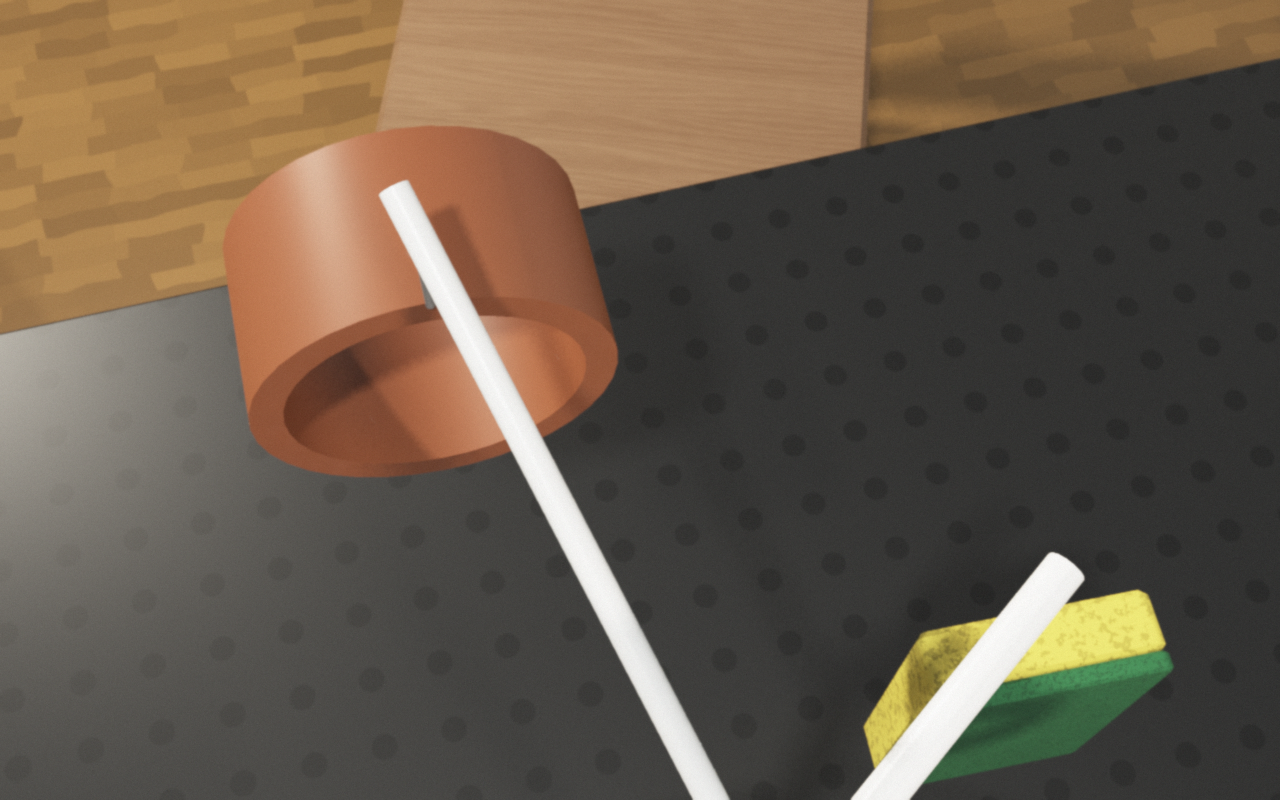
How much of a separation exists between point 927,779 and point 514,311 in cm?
26.3

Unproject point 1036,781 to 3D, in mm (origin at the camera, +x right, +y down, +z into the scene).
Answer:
(174, 167, 676)

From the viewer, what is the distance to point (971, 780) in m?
0.676

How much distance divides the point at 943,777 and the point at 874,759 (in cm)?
2.4

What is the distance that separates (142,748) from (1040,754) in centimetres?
38.5

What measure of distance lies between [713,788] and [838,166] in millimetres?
544

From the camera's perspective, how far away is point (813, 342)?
2.520 ft

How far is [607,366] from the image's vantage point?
0.393m

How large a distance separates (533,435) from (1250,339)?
565mm

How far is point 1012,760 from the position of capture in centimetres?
53.0

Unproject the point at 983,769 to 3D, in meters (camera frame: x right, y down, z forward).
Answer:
(0.119, 0.128, 0.535)

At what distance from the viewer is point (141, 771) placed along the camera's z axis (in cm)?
67.1

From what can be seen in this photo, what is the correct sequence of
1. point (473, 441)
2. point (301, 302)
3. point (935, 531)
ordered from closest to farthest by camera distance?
point (301, 302) → point (473, 441) → point (935, 531)

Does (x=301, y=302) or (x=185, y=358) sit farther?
(x=185, y=358)

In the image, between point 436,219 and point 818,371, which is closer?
point 436,219

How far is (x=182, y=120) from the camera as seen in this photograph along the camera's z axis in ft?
6.345

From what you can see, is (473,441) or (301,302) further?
(473,441)

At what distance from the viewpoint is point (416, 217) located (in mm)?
312

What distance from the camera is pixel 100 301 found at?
5.974ft

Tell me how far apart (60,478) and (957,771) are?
442mm

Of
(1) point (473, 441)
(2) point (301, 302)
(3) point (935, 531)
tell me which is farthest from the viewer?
(3) point (935, 531)

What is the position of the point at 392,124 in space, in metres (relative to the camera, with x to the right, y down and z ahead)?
(-0.222, -0.247, 1.381)

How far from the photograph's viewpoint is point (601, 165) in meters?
1.366
